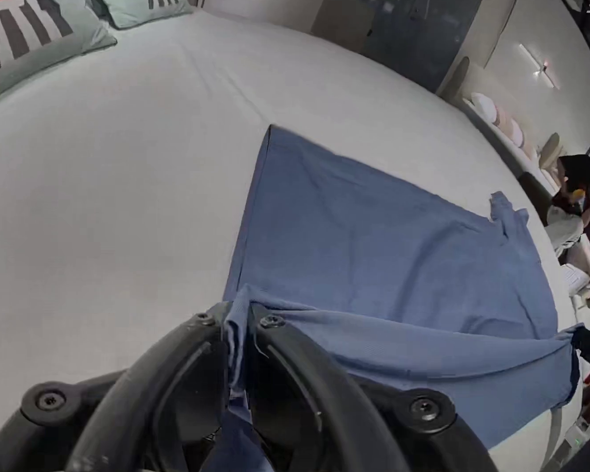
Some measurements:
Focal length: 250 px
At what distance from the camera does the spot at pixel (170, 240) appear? The spot at pixel (170, 240) is at a depth of 0.166 meters.
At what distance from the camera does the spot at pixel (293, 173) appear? The spot at pixel (293, 173) is at a depth of 0.252 meters.
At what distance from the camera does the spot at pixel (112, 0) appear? The spot at pixel (112, 0) is at a depth of 0.314 meters.
